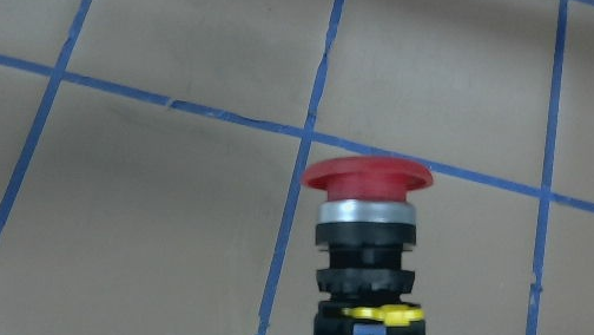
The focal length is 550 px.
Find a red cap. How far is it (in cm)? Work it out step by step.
Pixel: (371, 178)
Edges: (303, 177), (431, 179)
Apparent size = sqrt((431 - 303)^2 + (179 - 177)^2) = 128 px
Real size ≈ 3.7 cm
Distance = focal length * real size / apparent size = 550 * 3.7 / 128 = 15.9 cm
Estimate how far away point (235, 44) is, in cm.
52.0
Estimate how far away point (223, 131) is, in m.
0.50
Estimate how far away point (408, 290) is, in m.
0.15
